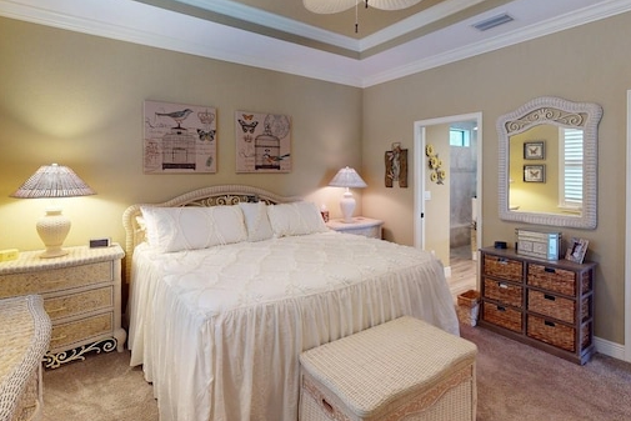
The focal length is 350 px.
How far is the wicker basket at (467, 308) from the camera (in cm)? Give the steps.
Opposite edges: (470, 289), (470, 326)
Physical span ≈ 35.0 cm
Span in the image = 326 − 289 = 37 px
Depth = focal length × physical span / span in the image = 350 × 35.0 / 37 = 331.1 cm
